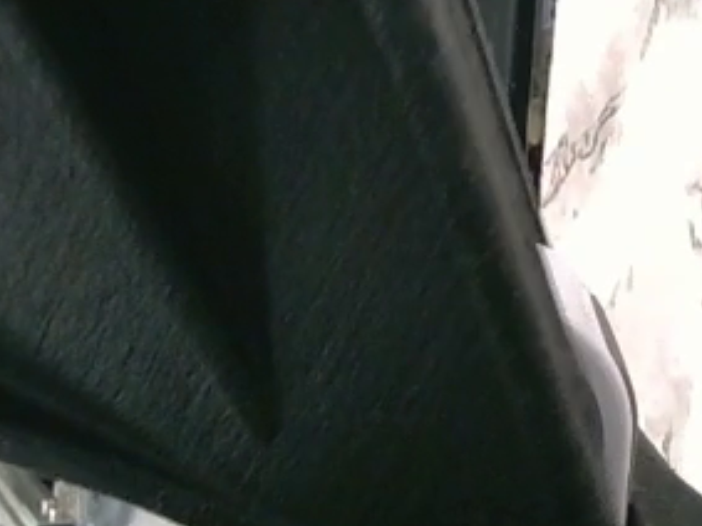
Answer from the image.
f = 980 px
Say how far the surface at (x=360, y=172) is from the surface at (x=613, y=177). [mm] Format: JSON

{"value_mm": 199}

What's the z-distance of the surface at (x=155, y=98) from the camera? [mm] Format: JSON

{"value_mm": 68}

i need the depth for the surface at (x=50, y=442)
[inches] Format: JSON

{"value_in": 3.0}

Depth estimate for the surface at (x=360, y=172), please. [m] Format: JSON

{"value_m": 0.067}

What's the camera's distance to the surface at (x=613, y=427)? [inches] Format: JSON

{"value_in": 3.4}

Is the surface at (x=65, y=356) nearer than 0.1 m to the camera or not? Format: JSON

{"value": true}

